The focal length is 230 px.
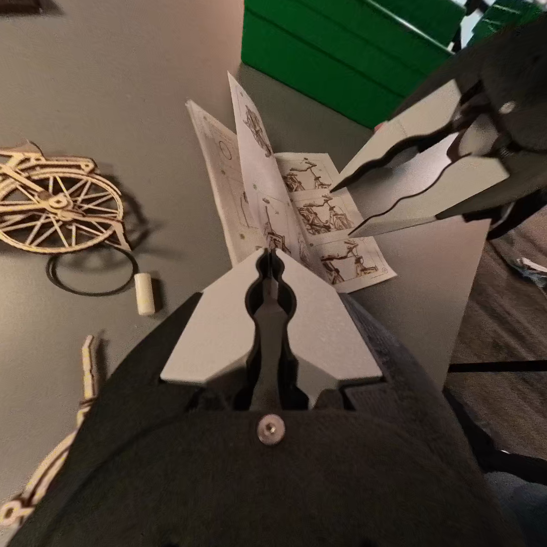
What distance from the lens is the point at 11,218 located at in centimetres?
13.7

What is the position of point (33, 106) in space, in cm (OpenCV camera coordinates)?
(-19.3, -13.4, 18.4)

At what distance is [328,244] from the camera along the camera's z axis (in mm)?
223

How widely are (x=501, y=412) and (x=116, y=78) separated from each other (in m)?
1.694

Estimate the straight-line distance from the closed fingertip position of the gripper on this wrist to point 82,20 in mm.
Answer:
327

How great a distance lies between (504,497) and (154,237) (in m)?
0.425

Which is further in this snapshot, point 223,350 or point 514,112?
point 514,112

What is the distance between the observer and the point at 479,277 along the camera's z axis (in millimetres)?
1393

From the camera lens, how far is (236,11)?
0.342m

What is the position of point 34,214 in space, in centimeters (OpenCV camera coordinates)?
(-14.6, -3.6, 14.0)

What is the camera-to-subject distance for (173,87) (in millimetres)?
241

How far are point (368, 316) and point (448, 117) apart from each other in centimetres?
15.6

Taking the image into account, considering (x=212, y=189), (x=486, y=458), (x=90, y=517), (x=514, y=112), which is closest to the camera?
(x=90, y=517)

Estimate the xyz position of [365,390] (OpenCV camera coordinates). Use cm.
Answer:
(2.5, 3.2, 6.2)

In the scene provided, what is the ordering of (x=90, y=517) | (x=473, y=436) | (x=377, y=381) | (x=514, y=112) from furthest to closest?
(x=473, y=436) → (x=514, y=112) → (x=377, y=381) → (x=90, y=517)

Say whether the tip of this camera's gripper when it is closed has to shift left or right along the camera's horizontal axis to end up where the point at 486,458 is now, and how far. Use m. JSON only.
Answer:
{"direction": "right", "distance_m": 0.280}

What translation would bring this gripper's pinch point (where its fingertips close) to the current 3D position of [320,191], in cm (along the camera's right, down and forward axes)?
(5.1, -7.3, 9.5)

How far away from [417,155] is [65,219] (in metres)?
0.419

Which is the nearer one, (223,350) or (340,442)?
(340,442)

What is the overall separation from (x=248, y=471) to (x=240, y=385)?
2.8cm

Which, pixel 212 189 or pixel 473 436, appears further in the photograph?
pixel 473 436

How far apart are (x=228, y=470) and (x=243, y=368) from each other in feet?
0.084

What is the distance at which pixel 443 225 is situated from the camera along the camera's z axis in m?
0.292

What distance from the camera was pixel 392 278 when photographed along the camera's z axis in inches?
9.09

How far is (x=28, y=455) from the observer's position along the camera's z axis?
0.366 feet

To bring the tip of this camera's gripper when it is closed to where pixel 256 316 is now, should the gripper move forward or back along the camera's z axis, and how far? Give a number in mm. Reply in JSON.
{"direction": "forward", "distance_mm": 22}

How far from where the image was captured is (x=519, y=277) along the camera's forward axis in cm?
152.4
